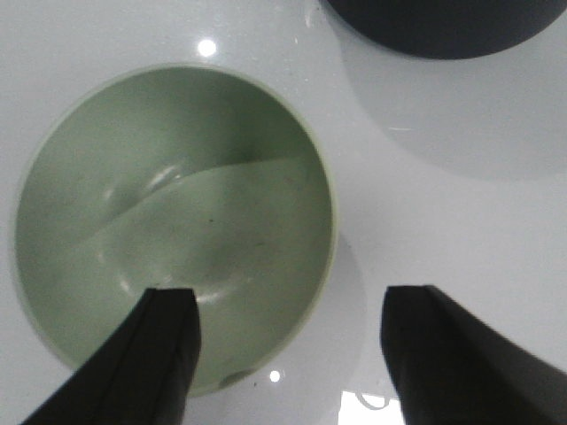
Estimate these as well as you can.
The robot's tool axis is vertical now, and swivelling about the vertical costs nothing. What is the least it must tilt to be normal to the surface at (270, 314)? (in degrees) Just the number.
55
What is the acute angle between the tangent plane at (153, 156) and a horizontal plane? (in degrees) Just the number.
68
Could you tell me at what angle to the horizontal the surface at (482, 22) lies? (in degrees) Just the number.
88
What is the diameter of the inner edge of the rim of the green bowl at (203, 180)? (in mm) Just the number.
130
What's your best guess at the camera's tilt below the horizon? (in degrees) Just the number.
81
